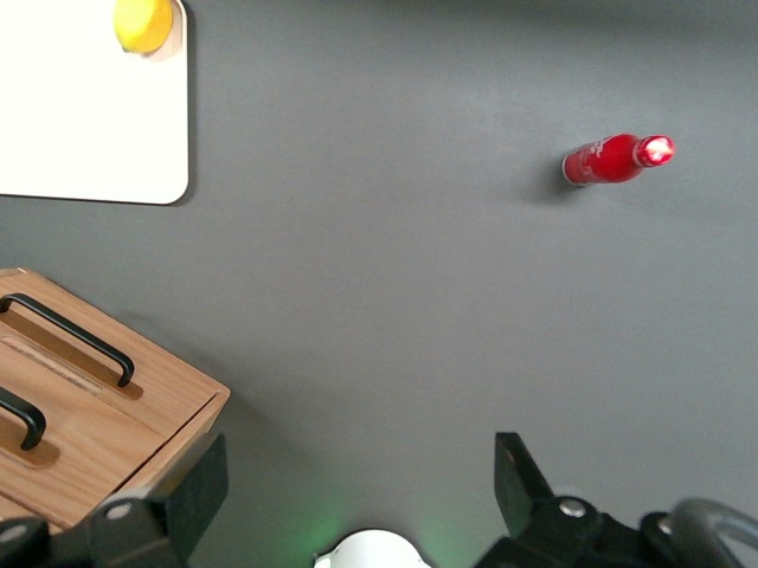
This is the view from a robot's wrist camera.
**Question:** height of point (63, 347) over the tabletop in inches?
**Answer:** About 4.6 inches.

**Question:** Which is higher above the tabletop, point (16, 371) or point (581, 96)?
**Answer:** Point (16, 371).

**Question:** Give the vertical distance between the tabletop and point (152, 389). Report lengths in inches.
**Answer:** About 3.8 inches.

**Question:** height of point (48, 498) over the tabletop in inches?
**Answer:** About 11.2 inches.

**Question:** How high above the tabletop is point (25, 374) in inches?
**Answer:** About 7.2 inches.

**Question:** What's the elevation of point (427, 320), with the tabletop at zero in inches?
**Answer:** About 0.0 inches.

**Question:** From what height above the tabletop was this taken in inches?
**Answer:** About 24.2 inches.

